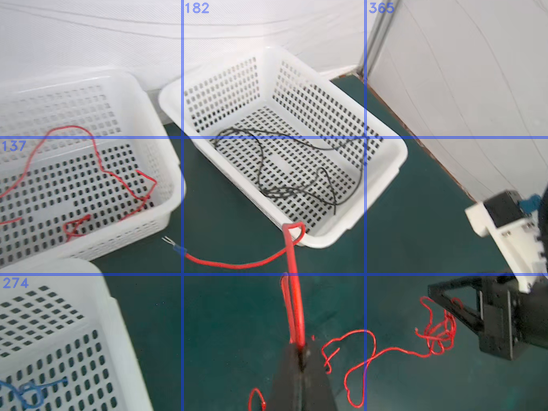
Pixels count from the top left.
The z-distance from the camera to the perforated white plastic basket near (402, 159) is 42.3 cm.
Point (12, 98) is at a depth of 40.6 cm.
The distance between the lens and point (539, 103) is 43.1 cm.
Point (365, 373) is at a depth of 36.3 cm.
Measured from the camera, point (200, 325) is 37.6 cm away.
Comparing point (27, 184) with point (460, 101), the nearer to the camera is point (27, 184).
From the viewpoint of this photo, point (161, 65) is 47.6 cm away.
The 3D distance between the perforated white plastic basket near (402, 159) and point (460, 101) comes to 26.2 cm.
